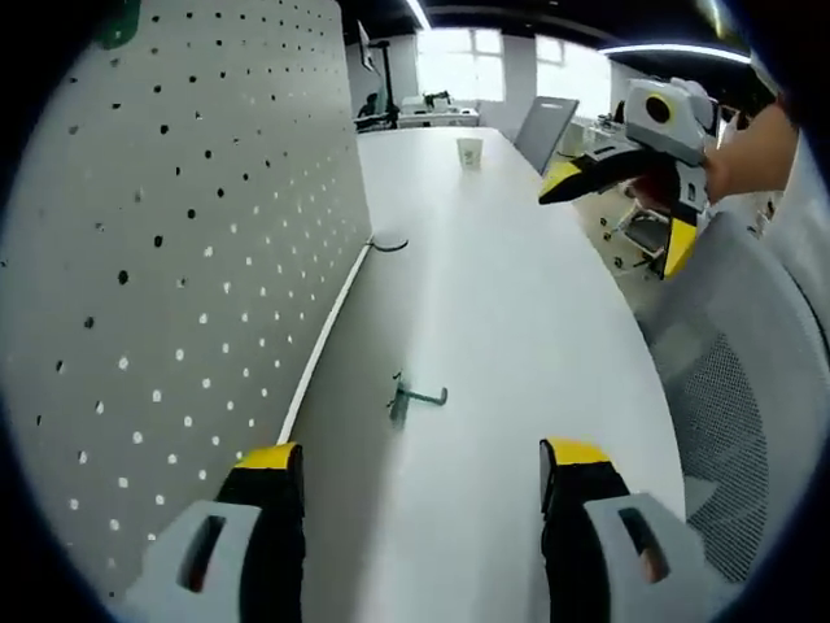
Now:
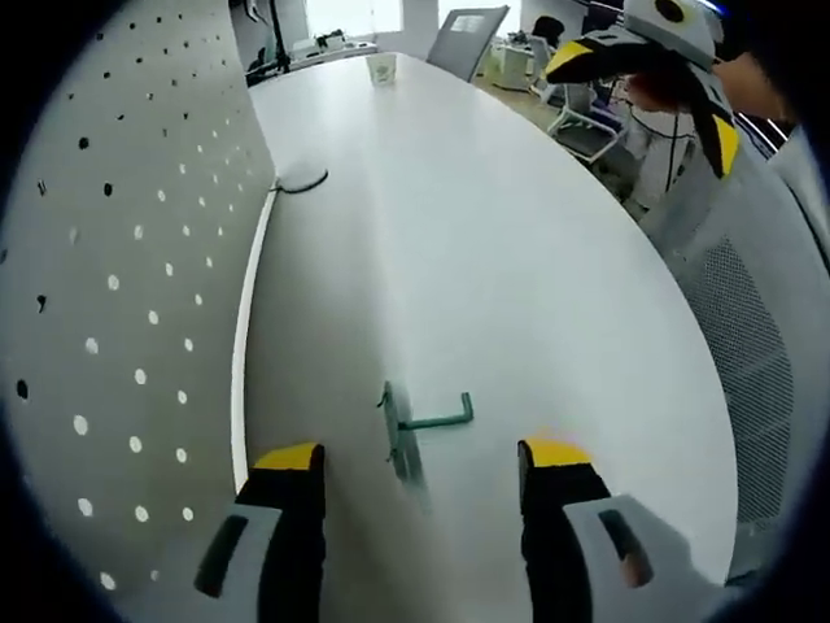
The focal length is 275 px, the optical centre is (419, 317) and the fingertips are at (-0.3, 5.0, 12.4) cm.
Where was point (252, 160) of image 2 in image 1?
[352, 204]
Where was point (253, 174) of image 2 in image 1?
[351, 217]
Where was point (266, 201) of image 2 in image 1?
[360, 253]
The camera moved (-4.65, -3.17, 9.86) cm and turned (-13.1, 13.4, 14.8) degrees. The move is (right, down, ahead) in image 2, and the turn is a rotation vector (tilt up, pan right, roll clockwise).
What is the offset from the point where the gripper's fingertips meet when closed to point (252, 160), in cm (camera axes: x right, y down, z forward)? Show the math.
In image 1: (352, 204)
Lens distortion: too large to triangulate
Estimated depth: about 17.5 cm
Right of the camera: about -14.4 cm
Down from the camera: about -13.5 cm
From the fingertips = (right, down, depth) - fingertips = (-14.4, -13.5, 17.5) - (-0.3, 5.0, 12.4) = (-14.1, -18.5, 5.1) cm
Between the fingers? no
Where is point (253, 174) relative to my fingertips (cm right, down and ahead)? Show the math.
In image 1: (351, 217)
Lens distortion: too large to triangulate
Estimated depth: about 18.0 cm
Right of the camera: about -14.2 cm
Down from the camera: about -12.2 cm
From the fingertips = (right, down, depth) - fingertips = (-14.2, -12.2, 18.0) - (-0.3, 5.0, 12.4) = (-13.9, -17.2, 5.6) cm
Between the fingers? no
